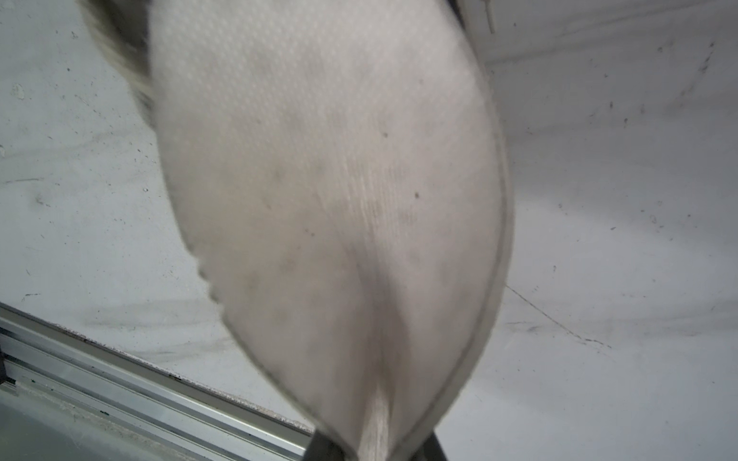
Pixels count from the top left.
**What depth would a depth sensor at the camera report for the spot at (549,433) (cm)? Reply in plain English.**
The spot at (549,433) has a depth from the camera of 19.2 cm.

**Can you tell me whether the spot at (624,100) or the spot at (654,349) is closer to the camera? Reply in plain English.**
Of the spot at (624,100) and the spot at (654,349), the lower depth value goes to the spot at (624,100).

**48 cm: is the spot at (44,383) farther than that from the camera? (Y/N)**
N

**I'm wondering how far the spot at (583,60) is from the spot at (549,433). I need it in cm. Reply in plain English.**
As the crow flies, the spot at (549,433) to the spot at (583,60) is 19.3 cm.

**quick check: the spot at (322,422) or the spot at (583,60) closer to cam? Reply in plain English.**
Between the spot at (322,422) and the spot at (583,60), the one more in the foreground is the spot at (322,422).

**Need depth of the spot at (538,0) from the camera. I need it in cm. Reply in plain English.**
The estimated depth of the spot at (538,0) from the camera is 13.9 cm.

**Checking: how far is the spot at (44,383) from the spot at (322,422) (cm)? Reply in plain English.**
The distance from the spot at (44,383) to the spot at (322,422) is 38.0 cm.

